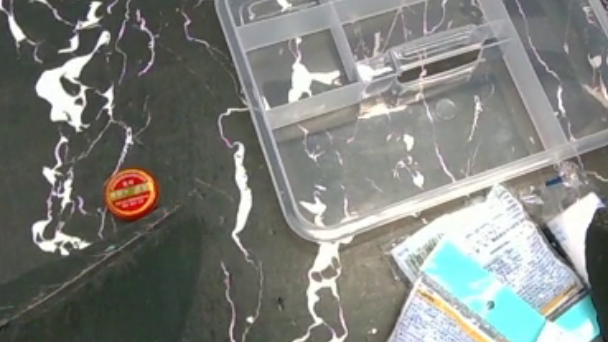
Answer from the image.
- To shove the flat packets near column 460, row 336 toward the middle of the image, which side of it do you press on, left or right?
A: left B: right
- B
- If this photo were rotated 180 degrees, which side would the flat packets near column 460, row 336 be on, left or right?
A: left B: right
- A
- What sign is the small red round tin near column 130, row 191's horizontal offset from centre if leftward counts as positive, positive or negative?
A: positive B: negative
- A
